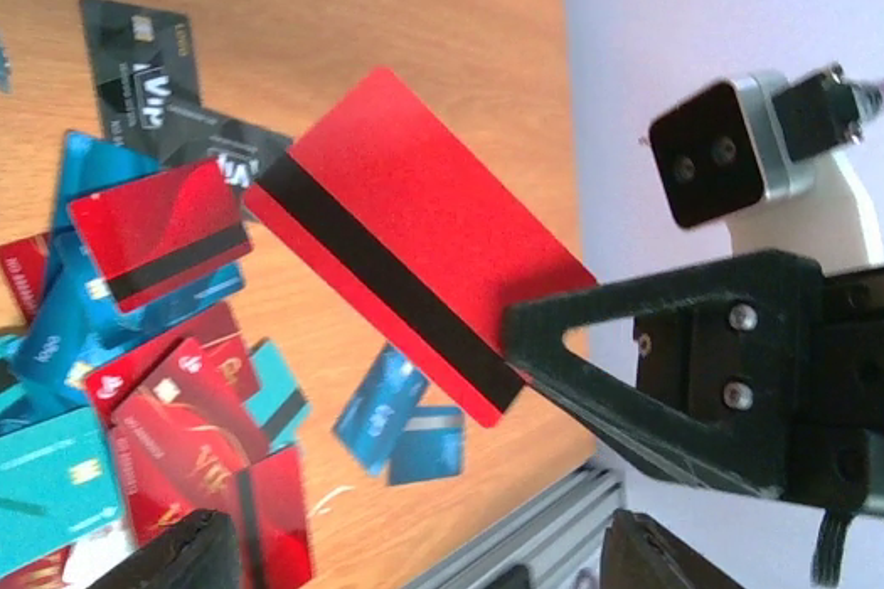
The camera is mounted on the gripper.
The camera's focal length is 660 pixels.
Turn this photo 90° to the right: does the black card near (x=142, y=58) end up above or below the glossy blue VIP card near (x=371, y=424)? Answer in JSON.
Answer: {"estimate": "above"}
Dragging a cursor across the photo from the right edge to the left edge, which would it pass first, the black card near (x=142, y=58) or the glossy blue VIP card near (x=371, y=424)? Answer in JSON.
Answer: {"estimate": "the glossy blue VIP card"}
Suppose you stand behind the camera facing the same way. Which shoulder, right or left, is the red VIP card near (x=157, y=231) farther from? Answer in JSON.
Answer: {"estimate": "right"}
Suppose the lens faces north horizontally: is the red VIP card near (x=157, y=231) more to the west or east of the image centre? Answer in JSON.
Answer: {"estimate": "west"}
